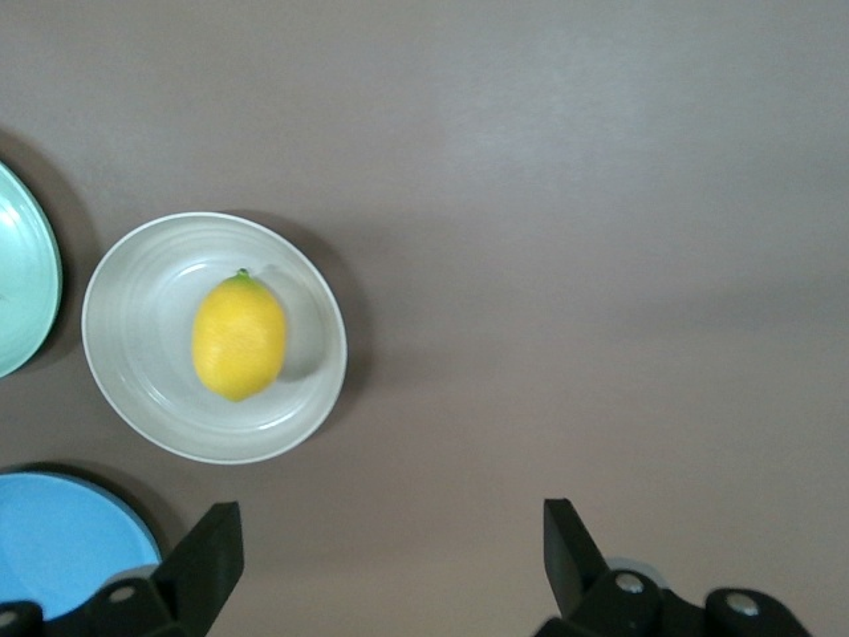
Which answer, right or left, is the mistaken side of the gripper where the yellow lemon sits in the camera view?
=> Right
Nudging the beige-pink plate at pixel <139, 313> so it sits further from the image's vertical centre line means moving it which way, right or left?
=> Left
